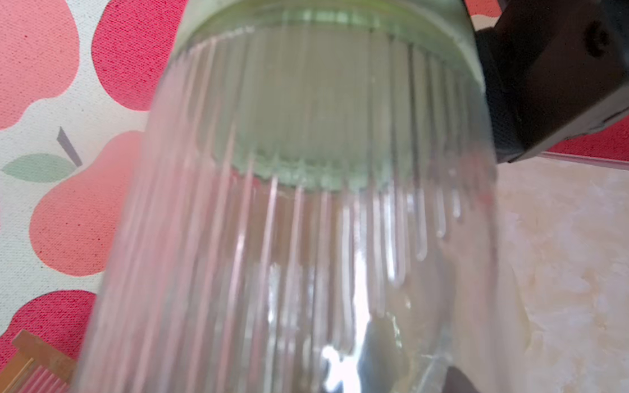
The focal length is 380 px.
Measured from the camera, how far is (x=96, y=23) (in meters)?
0.409

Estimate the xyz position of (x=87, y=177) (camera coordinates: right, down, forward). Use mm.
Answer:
(-271, -22, 432)

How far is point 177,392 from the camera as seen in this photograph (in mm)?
54

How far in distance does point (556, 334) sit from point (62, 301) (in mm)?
565

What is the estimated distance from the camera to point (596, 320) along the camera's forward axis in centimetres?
44.5

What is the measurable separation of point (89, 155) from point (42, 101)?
0.238 feet

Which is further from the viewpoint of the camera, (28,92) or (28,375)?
(28,92)

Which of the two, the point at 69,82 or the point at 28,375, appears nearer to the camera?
the point at 28,375

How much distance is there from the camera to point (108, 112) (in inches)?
17.19

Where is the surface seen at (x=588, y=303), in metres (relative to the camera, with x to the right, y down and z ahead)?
(0.310, 0.112, 0.459)

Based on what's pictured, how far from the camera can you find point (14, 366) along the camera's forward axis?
27.7 centimetres

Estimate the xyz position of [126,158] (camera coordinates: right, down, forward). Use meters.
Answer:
(-0.240, -0.046, 0.460)

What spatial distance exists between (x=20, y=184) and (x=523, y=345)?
57.6 cm

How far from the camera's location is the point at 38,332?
16.55 inches

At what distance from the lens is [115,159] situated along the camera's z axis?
451 mm

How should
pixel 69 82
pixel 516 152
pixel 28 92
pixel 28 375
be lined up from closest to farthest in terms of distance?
pixel 516 152, pixel 28 375, pixel 28 92, pixel 69 82

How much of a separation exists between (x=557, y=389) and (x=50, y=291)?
1.821ft

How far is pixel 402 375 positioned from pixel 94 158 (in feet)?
1.544

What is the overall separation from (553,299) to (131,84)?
56.7 centimetres

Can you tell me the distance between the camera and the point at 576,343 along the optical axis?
437mm

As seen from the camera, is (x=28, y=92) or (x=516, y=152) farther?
(x=28, y=92)

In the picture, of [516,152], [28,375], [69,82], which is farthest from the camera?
[69,82]

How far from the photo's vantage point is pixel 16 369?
0.905ft
